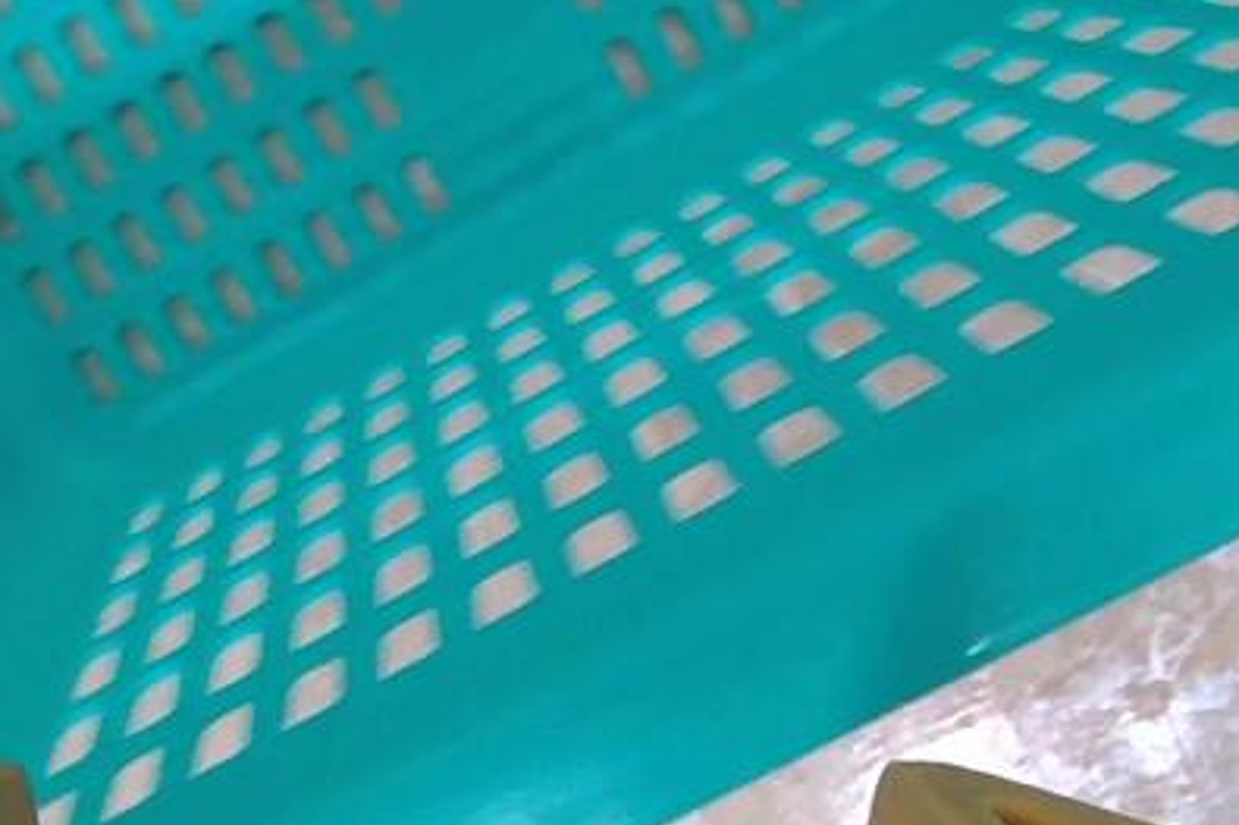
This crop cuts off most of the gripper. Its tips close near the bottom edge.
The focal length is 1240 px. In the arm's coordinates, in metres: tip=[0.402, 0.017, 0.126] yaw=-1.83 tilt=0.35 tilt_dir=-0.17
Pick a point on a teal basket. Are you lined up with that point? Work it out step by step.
Teal basket: pixel (359, 249)
Going straight down, the gripper lands at: (454, 801)
Gap right in the picture ≈ -0.019 m
Gap up in the picture ≈ 0.041 m
Picture right, in the arm's axes = (cos(yaw), sin(yaw)) = (cos(-1.83), sin(-1.83)) = (-0.256, -0.967)
Picture up, in the arm's axes = (-sin(yaw), cos(yaw)) = (0.967, -0.256)
Move = gap right × picture right + gap up × picture up = -0.019 × (-0.256, -0.967) + 0.041 × (0.967, -0.256) = (0.045, 0.008) m
New position = tip + move = (0.402, 0.017) + (0.045, 0.008) = (0.447, 0.025) m
Distance to move = √(0.045² + 0.008²) = 0.046 m
Lined up (within 0.02 m)? 0.046 ≥ 0.02, so no
